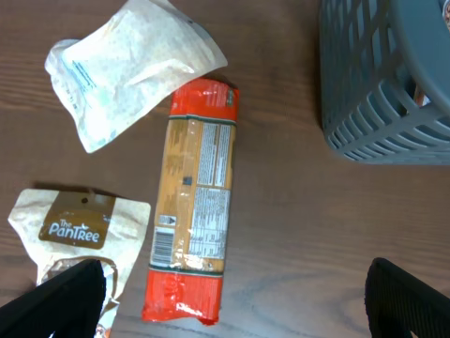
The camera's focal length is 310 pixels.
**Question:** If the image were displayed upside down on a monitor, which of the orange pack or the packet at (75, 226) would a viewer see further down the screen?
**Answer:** the packet

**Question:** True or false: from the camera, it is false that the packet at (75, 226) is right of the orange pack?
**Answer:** true

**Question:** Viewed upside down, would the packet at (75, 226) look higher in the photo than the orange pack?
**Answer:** no

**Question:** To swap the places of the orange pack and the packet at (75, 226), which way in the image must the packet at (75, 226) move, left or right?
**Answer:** right

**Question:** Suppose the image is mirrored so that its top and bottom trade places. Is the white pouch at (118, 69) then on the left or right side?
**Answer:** left

